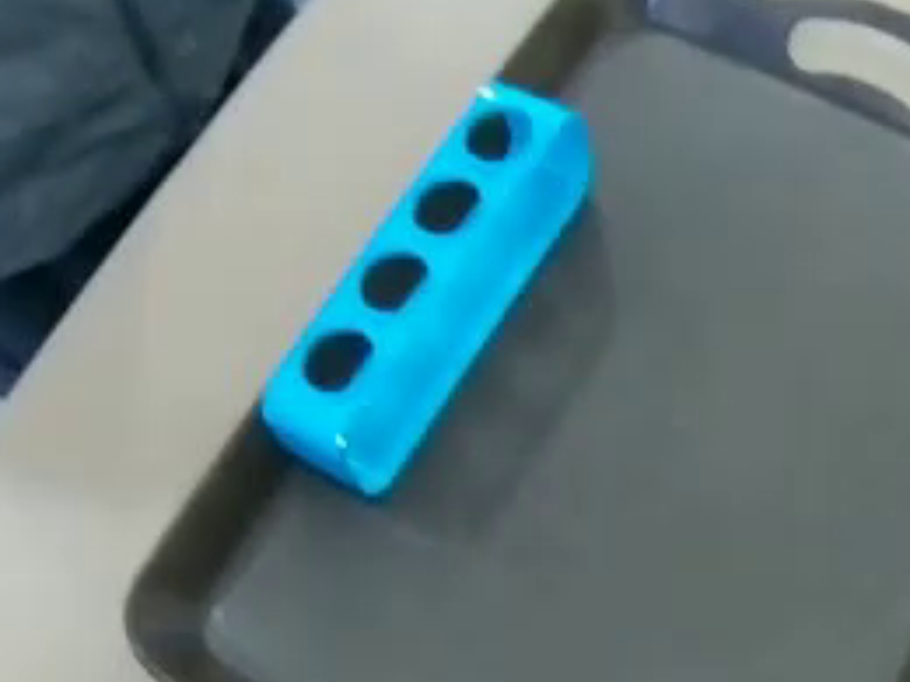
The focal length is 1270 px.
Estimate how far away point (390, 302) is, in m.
0.496
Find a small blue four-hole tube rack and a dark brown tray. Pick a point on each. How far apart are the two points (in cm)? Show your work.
Small blue four-hole tube rack: at (404, 323), depth ~ 47.2 cm
Dark brown tray: at (645, 634), depth ~ 47.3 cm
Offset in the image plane ~ 14.8 cm
Depth offset = 47.3 - 47.2 = 0.1 cm
Straight-line distance = sqrt(offset in the image plane**2 + depth offset**2) = sqrt(14.8**2 + 0.1**2) = 14.8 cm
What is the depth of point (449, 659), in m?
0.484
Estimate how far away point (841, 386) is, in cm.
49.3
